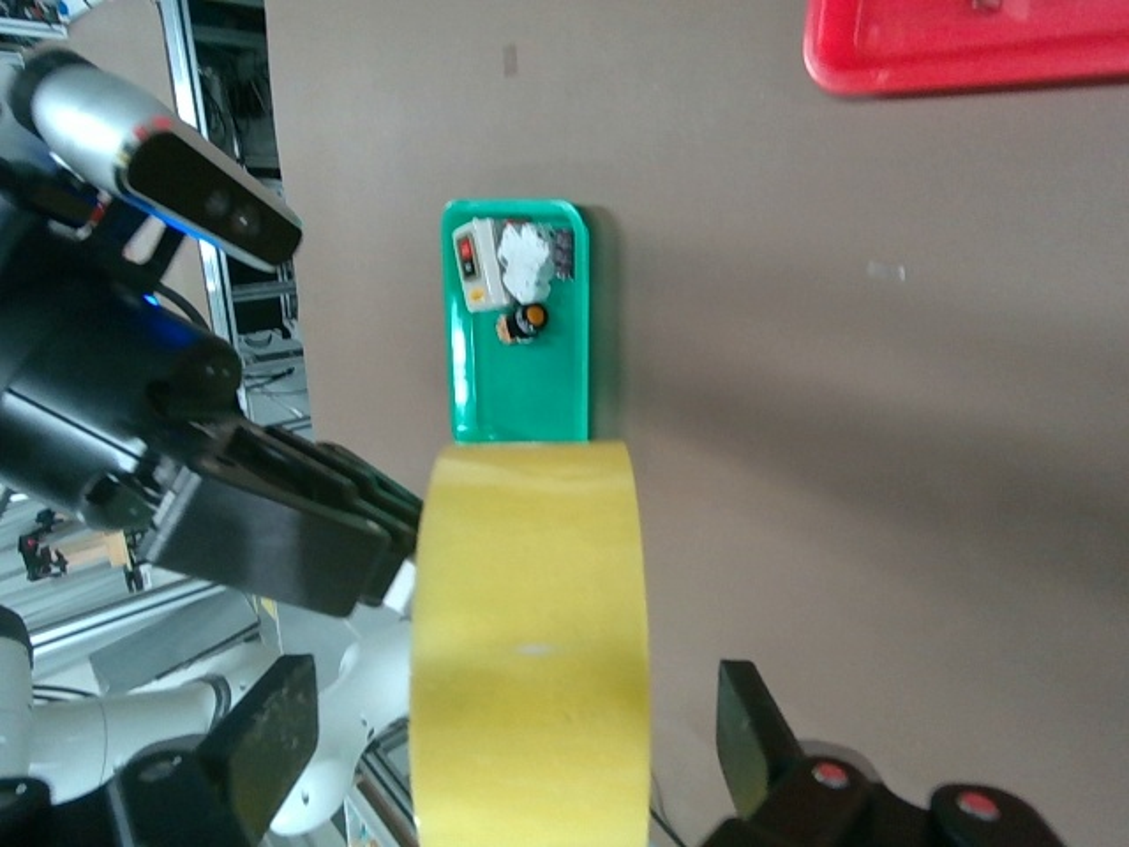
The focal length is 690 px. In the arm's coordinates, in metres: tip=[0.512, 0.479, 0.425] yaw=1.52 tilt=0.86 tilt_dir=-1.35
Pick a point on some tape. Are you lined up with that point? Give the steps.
Tape: pixel (530, 637)
Where the gripper would land, going straight down: (524, 674)
Offset right in the image ≈ 0.014 m
Offset up in the image ≈ 0.022 m
Image right, in the arm's axes = (cos(yaw), sin(yaw)) = (cos(1.52), sin(1.52)) = (0.051, 0.999)
Image up, in the arm's axes = (-sin(yaw), cos(yaw)) = (-0.999, 0.051)
Move = offset right · image right + offset up · image up = 0.014 · (0.051, 0.999) + 0.022 · (-0.999, 0.051) = (-0.021, 0.015) m
Goal = tip + move = (0.512, 0.479) + (-0.021, 0.015) = (0.491, 0.494) m
Length of the move = √((-0.021)² + 0.015²) = 0.026 m
Lined up (within 0.02 m)? 0.026 ≥ 0.02, so no
